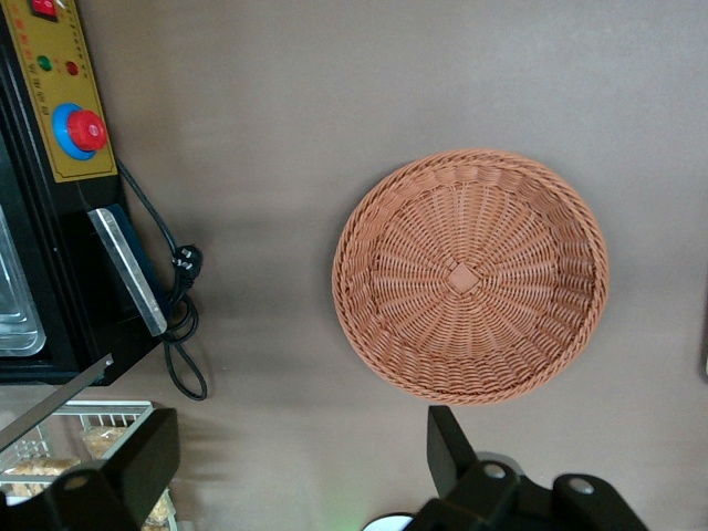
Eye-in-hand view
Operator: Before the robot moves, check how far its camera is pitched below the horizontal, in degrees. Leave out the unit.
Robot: 71
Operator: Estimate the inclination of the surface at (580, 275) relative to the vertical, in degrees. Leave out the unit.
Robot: 32
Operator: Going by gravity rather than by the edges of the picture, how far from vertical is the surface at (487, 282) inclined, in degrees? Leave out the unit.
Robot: 88
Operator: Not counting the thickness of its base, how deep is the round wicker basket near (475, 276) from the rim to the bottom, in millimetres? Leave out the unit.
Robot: 43
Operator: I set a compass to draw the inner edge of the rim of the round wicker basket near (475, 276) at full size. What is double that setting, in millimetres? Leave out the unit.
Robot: 272
